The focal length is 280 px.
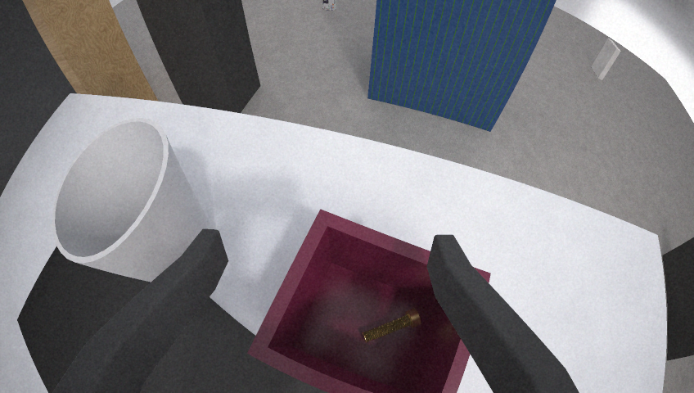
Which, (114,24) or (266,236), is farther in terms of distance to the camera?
(114,24)

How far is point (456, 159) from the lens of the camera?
1.07 m

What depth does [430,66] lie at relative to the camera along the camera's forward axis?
3.223 feet

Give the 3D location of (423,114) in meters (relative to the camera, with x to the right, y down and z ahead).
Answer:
(0.341, -0.367, 1.189)

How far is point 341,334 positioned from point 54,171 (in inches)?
16.78

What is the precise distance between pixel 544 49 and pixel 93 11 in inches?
113.57

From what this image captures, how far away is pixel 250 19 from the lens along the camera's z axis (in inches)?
66.53

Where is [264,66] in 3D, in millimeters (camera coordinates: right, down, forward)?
(-441, -696, 1358)

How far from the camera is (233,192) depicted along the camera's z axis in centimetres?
22.7

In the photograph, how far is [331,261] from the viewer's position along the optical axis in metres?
0.19

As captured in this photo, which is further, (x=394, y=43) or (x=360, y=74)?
(x=360, y=74)

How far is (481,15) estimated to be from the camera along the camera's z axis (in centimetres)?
73.4

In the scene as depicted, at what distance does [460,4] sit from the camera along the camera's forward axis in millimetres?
728

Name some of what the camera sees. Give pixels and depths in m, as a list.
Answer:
- cup [118,199]: 0.155 m
- bin [355,306]: 0.181 m
- bolt [394,325]: 0.166 m

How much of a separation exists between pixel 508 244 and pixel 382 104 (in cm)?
110.2

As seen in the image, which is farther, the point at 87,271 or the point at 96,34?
the point at 96,34

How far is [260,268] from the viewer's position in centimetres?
19.5

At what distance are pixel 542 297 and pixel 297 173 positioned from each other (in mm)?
234
